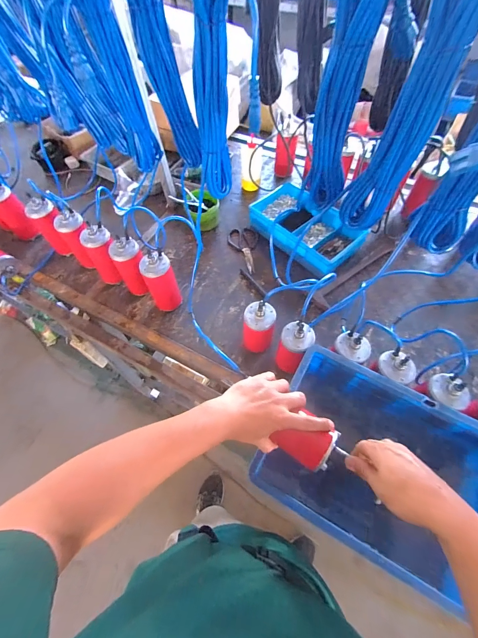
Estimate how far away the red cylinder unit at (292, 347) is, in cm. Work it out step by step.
Opposite edges: (308, 324), (278, 369)
Physical size: about 12.9 cm
Size in pixels = sqrt((308 - 278)^2 + (369 - 324)^2) = 54 px
Focal length: about 280 px
Depth = focal length * physical size / size in pixels = 280 * 12.9 / 54 = 66.9 cm
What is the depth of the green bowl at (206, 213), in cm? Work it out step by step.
Opposite edges: (204, 191), (204, 232)
Physical size: about 14.4 cm
Size in pixels = 232 - 191 = 41 px
Depth = focal length * physical size / size in pixels = 280 * 14.4 / 41 = 98.3 cm
